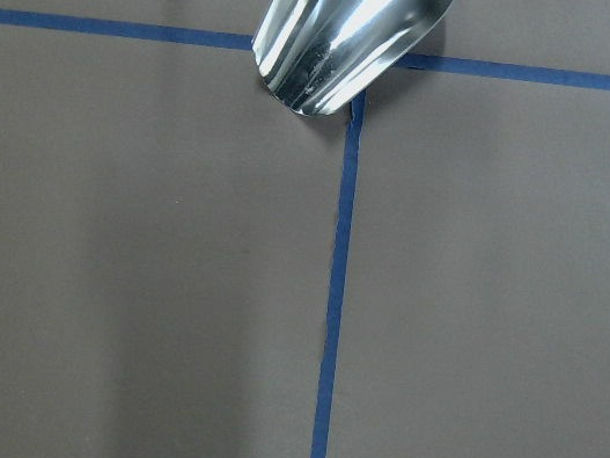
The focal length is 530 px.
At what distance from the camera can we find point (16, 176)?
14.44 inches

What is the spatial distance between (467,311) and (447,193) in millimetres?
81

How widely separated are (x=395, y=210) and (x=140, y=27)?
0.690ft

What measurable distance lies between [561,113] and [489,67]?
58 mm

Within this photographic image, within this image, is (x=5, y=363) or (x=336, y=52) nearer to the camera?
(x=336, y=52)

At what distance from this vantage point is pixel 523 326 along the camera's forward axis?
0.36 meters

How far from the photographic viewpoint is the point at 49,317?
36.9cm

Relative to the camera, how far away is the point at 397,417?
14.22 inches

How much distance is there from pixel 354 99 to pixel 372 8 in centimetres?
5.7

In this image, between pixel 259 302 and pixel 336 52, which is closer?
pixel 336 52

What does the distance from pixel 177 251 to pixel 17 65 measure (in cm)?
16.4

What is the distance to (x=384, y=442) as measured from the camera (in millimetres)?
362

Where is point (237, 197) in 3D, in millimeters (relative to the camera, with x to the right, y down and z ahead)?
(-45, -21, 362)

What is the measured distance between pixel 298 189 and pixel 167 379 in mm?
156

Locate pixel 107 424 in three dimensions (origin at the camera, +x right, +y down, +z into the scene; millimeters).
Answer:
(-133, 132, 369)

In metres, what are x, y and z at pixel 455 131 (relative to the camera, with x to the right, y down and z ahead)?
(0.101, -0.065, 0.355)

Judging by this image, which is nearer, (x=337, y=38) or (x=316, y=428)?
(x=337, y=38)

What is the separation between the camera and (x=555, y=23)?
1.150ft

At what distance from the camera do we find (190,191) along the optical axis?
1.190 feet

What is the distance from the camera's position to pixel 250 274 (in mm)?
363

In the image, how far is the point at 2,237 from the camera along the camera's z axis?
36.8cm
